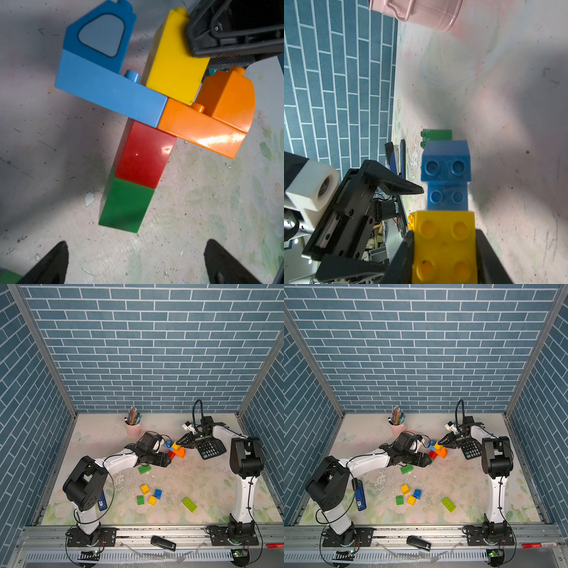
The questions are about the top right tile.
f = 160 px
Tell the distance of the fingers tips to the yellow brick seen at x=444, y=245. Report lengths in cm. About 1.7 centimetres.
